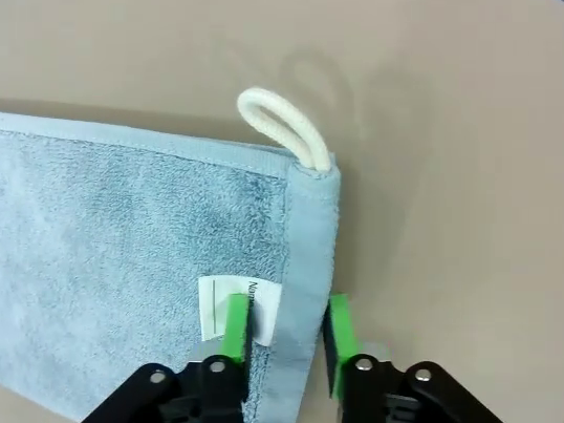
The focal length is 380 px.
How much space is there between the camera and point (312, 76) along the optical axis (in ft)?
0.419

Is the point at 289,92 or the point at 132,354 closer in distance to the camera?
the point at 289,92

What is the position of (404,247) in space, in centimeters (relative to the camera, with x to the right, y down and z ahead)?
(4.7, 1.4, 14.2)

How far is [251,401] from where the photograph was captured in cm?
16.4

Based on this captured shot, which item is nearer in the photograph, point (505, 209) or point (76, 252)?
point (505, 209)

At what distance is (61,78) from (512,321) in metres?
0.224

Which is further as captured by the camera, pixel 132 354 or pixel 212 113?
pixel 132 354

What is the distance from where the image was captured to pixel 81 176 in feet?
0.471

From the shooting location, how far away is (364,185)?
0.137 m

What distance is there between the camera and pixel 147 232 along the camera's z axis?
0.483ft

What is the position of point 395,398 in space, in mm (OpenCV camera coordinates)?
(30, 49, 90)

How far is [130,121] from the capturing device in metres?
0.138

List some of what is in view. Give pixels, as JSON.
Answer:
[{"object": "white tag", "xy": [257, 308]}]

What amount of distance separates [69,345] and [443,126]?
8.05 inches

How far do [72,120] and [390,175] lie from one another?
0.422ft

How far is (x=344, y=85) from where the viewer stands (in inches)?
5.02

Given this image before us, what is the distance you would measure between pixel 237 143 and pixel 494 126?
0.316 feet

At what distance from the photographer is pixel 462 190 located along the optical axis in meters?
0.134
